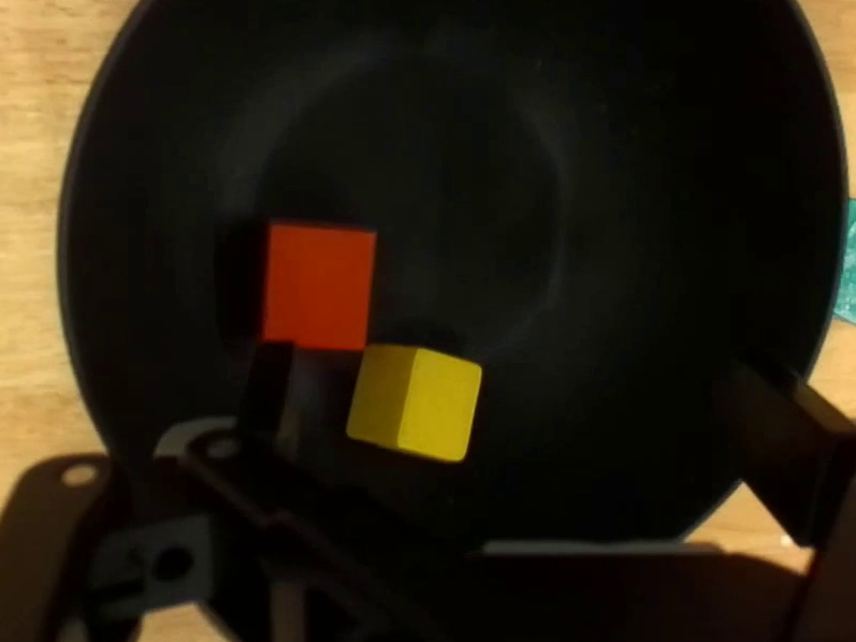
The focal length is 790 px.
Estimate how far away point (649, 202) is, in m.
0.218
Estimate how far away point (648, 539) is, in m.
0.193
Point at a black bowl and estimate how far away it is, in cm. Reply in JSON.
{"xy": [433, 163], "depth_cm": 22.0}
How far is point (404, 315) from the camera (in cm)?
23.0
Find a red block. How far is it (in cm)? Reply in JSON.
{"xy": [321, 287], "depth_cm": 20.4}
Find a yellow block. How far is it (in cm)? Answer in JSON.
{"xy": [417, 405], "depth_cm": 20.9}
